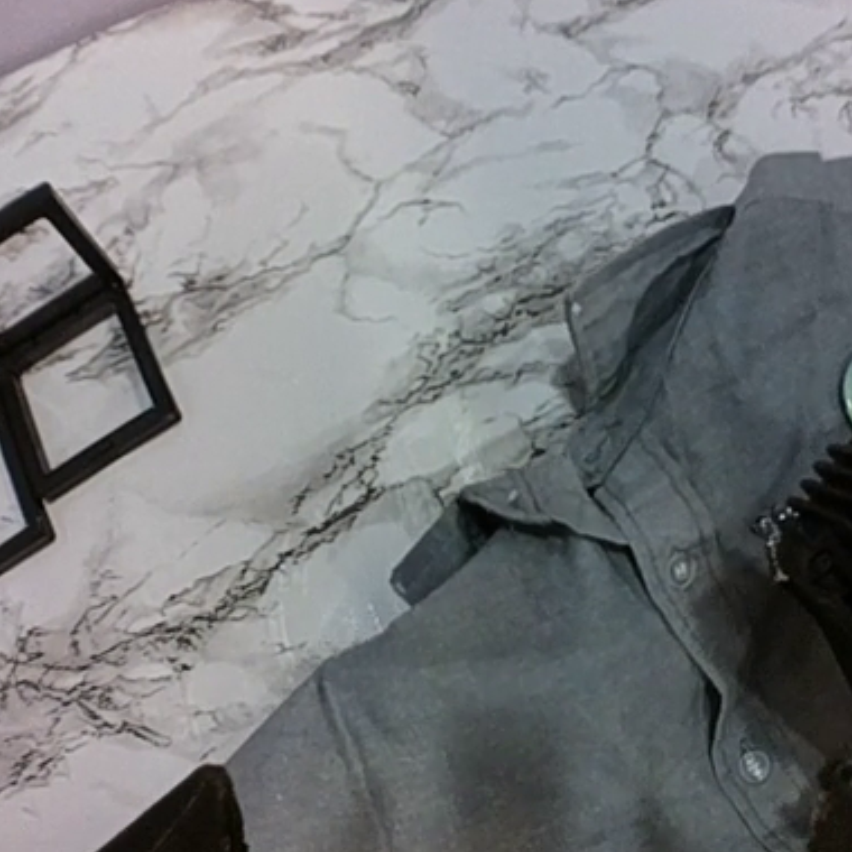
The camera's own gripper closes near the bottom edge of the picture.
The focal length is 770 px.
From the camera, how far is the garment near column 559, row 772? No need to be exact.
Answer: 24cm.
Operator check: the garment left or right of TCP?
Answer: Right.
